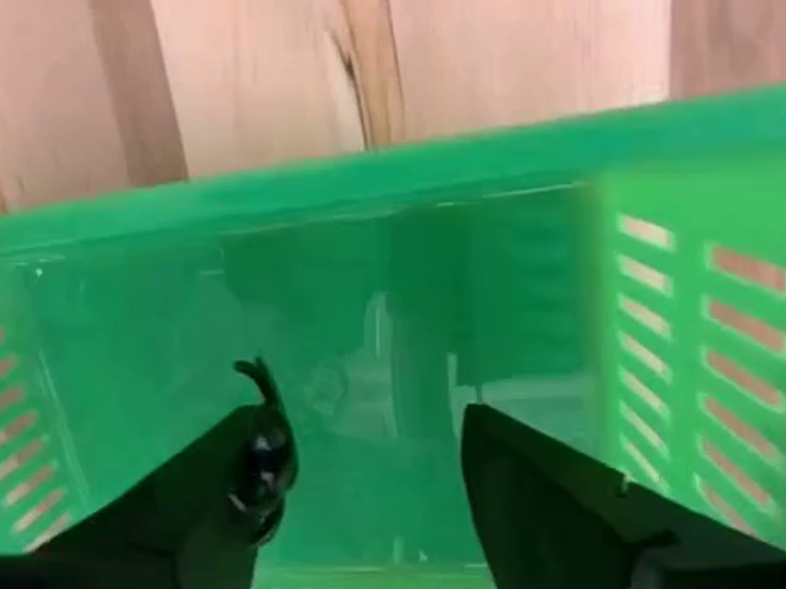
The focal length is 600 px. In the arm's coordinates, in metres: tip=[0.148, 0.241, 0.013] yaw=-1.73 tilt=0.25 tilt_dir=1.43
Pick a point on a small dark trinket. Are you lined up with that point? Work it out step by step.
Small dark trinket: at (259, 455)
Where the gripper would land: (387, 382)
Gap right in the image ~ -0.015 m
Gap up in the image ~ 0.005 m (as if seen from straight overhead; perspective puts the point's pixel below the landing spot)
Image right, in the arm's axes = (cos(yaw), sin(yaw)) = (cos(-1.73), sin(-1.73)) = (-0.159, -0.987)
Image up, in the arm's axes = (-sin(yaw), cos(yaw)) = (0.987, -0.159)
Move = gap right * image right + gap up * image up = -0.015 * (-0.159, -0.987) + 0.005 * (0.987, -0.159) = (0.007, 0.014) m
Goal = tip + move = (0.148, 0.241) + (0.007, 0.014) = (0.155, 0.255) m
Length of the move = sqrt(0.007**2 + 0.014**2) = 0.016 m
Lined up (within 0.02 m)? 0.016 < 0.02, so yes
